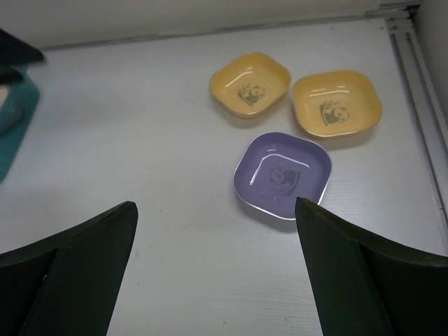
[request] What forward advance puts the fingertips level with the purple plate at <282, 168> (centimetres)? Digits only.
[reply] 23.0
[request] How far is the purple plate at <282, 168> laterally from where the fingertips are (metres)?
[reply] right 0.106
